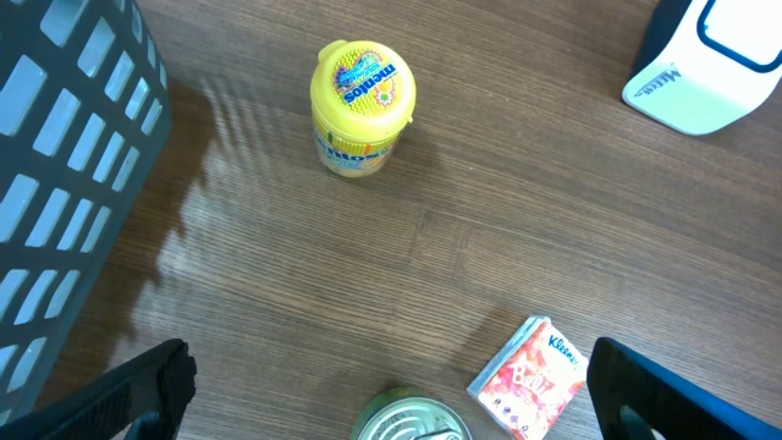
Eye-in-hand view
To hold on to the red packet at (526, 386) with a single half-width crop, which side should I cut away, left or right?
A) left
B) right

A

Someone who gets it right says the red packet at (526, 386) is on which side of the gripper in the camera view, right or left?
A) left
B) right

B

